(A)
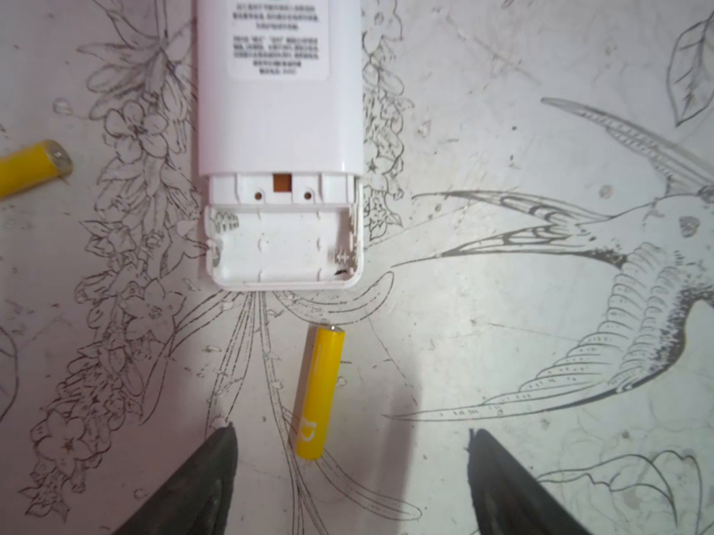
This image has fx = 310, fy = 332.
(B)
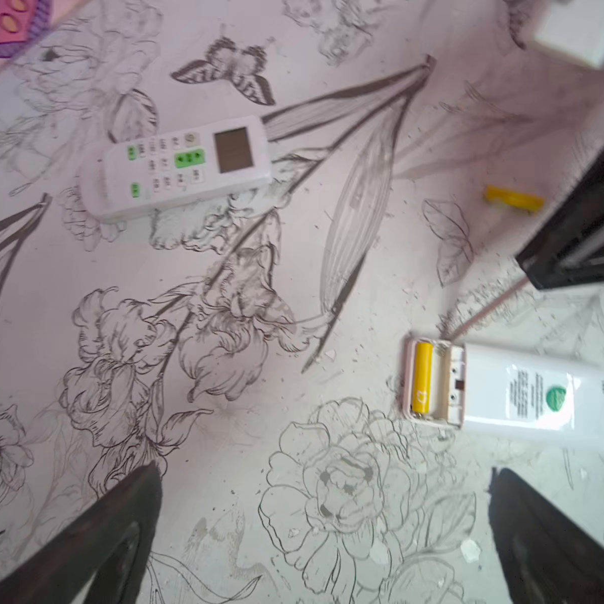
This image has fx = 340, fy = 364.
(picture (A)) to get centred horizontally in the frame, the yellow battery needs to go right.
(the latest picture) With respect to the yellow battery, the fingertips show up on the left side of the frame.
